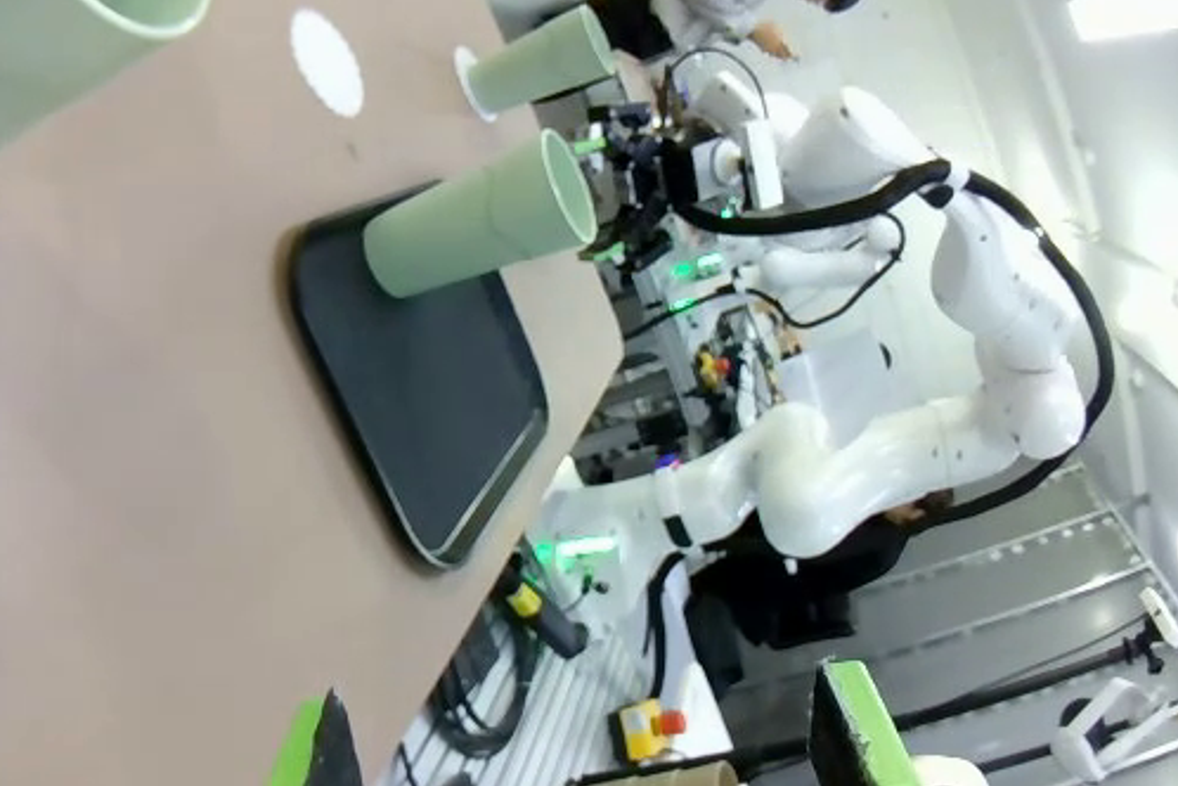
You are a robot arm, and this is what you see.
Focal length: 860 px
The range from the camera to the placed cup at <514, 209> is 56.9 cm.
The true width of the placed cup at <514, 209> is 7.1 cm.
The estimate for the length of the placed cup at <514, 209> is 17.2 cm.
